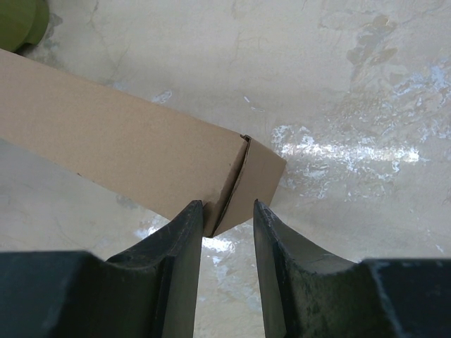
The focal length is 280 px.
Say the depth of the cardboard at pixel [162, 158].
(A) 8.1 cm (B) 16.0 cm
B
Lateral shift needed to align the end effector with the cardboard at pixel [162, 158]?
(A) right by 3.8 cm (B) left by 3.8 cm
B
